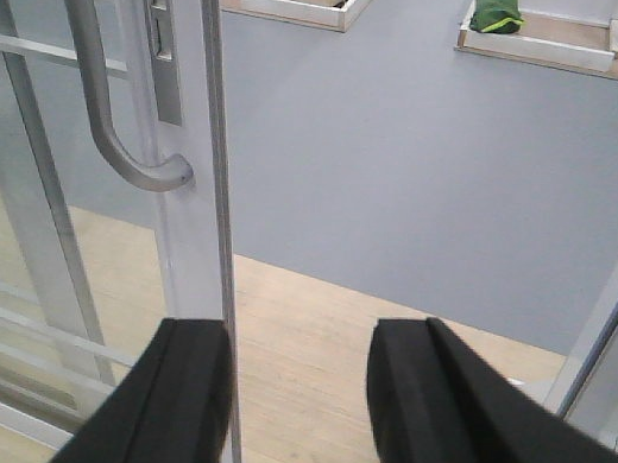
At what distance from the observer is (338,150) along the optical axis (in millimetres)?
1950

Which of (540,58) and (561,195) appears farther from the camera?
(540,58)

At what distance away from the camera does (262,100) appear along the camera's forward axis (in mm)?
2175

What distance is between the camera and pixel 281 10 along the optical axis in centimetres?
278.1

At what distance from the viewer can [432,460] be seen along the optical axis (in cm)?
8.3

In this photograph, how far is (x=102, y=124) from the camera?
0.468 meters

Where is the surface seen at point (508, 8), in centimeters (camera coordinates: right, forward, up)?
(87.0, 256.0, 97.7)

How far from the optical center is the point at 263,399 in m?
1.189

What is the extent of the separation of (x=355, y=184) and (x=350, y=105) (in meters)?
0.490

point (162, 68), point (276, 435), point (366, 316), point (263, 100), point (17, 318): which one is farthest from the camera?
point (263, 100)

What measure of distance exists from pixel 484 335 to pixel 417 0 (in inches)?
86.38

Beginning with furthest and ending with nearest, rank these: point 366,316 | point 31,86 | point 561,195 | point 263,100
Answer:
point 263,100, point 561,195, point 366,316, point 31,86

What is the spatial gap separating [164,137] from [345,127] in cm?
156.1

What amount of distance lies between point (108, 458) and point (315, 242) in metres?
1.524

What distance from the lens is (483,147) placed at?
201.2 cm

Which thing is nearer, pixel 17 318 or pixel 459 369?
pixel 459 369

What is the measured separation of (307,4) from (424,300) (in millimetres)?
1800

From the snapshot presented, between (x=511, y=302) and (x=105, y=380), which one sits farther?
(x=511, y=302)

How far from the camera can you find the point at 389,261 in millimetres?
1568

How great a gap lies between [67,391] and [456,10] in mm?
2655

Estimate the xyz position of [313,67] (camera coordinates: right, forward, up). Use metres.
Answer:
(0.017, 2.401, 0.680)

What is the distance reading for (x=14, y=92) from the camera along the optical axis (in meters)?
0.598

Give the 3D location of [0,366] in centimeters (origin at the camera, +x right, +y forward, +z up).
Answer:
(-53.3, 103.4, -23.3)
